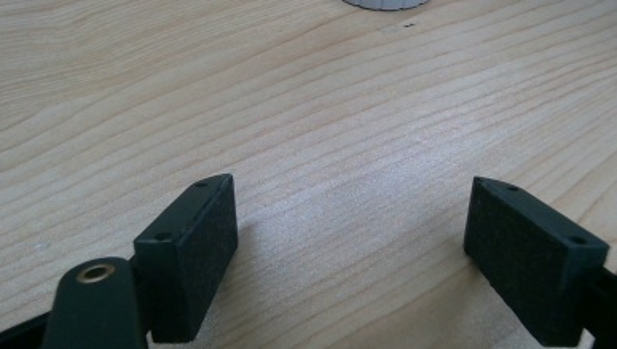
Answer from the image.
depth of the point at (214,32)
15.6 centimeters
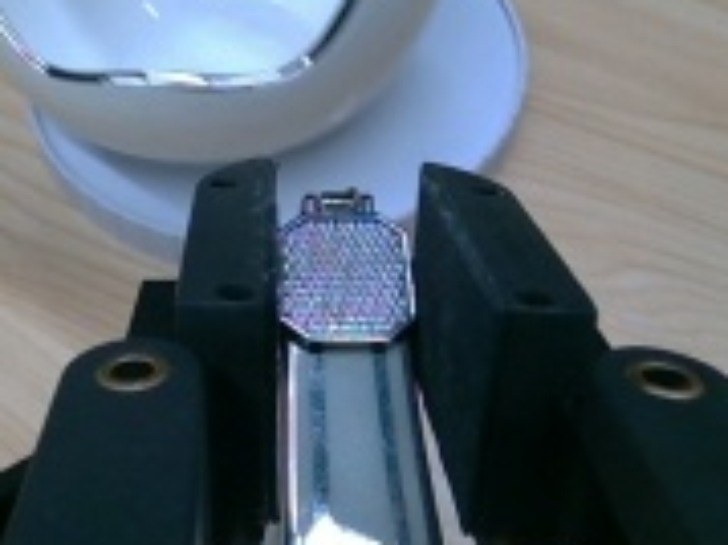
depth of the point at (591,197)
28.1 centimeters
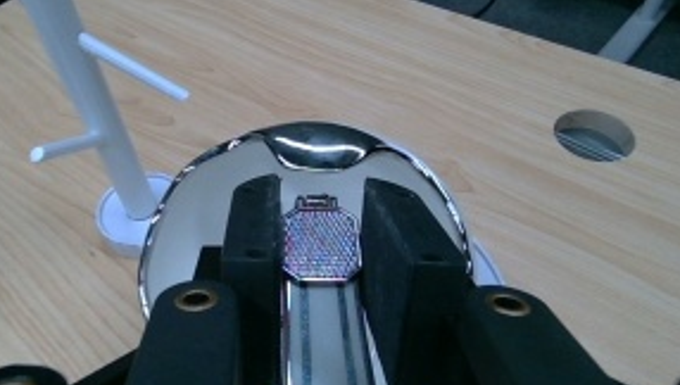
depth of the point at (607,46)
144.8 centimeters
